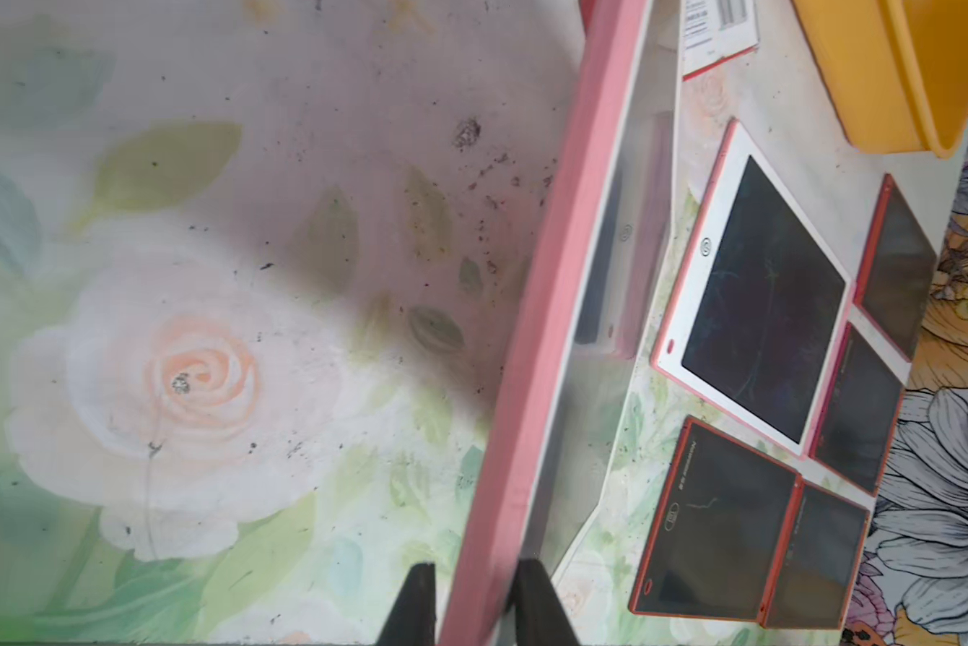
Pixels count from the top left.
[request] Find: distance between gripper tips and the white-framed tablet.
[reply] 39.0 cm.
